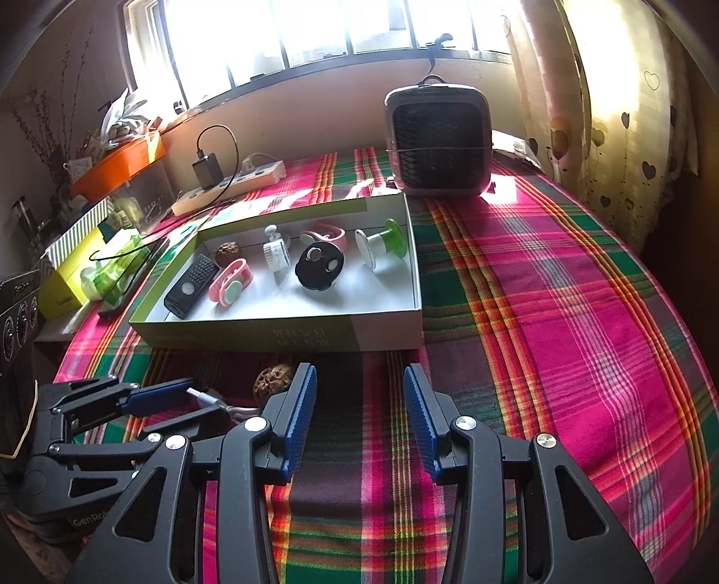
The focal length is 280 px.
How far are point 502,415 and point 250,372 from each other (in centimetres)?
16.1

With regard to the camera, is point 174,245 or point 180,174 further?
point 180,174

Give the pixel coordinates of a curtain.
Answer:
[607, 112]

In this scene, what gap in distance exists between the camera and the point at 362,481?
0.381 feet

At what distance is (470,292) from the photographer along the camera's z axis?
19.2cm

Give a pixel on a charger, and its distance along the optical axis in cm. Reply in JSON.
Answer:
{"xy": [206, 171], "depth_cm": 44.4}

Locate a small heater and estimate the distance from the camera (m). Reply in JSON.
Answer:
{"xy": [438, 139], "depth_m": 0.245}

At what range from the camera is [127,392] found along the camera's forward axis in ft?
0.401

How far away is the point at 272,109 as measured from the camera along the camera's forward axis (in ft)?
1.614

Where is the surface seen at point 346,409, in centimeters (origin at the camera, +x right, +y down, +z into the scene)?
(-0.6, 6.1, 14.7)

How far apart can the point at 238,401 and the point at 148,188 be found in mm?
652

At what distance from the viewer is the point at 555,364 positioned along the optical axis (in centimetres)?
13.6

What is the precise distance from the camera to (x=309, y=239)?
25.3 cm

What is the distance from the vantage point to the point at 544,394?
0.126 metres

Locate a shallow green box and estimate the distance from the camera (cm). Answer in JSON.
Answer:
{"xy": [279, 335], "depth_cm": 16.4}

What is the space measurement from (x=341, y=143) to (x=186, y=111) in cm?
42.5

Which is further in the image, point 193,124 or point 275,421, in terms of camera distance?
point 193,124

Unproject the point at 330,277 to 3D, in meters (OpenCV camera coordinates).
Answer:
(-0.021, -0.018, 0.207)

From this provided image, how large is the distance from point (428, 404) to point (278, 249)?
0.623ft

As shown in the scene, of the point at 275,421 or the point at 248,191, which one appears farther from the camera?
the point at 248,191

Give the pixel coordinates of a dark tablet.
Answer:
[130,279]

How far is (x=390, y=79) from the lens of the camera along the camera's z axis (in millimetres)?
443
